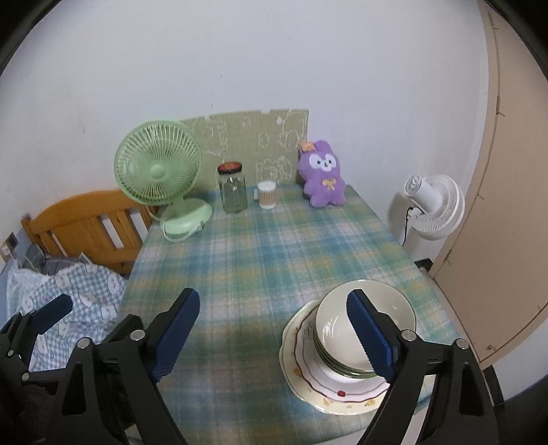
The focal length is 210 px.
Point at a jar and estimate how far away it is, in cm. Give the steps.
Position in the image: (231, 176)
Endpoints: (228, 161), (236, 212)
Size in the image = √((236 − 228)² + (212 − 161)²) = 52 px
True size ≈ 15.1 cm
Distance = focal length × true size ÷ size in the image = 210 × 15.1 ÷ 52 = 61.0 cm
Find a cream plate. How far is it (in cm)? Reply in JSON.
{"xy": [297, 383], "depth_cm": 23.4}
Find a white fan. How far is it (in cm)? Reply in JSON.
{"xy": [438, 198], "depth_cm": 62.8}
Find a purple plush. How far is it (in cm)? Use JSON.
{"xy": [318, 167], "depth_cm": 60.5}
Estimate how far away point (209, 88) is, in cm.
49.4
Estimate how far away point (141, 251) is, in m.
0.502
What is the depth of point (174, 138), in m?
0.382
